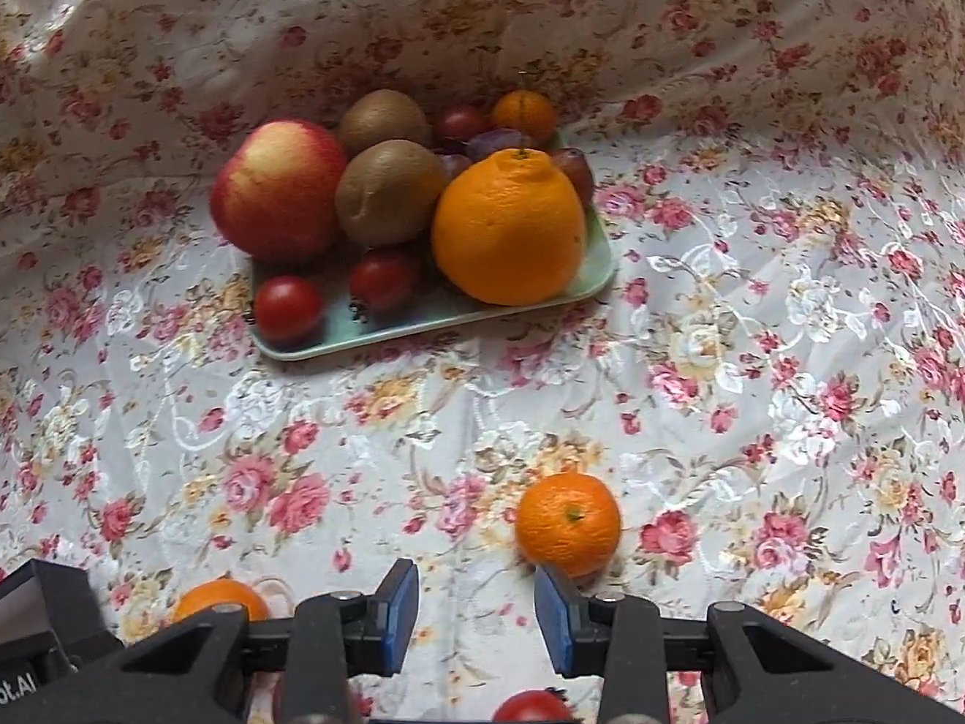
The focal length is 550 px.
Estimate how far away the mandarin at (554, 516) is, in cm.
20.2
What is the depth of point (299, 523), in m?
0.224
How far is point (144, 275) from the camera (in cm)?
28.4
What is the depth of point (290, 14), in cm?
21.4
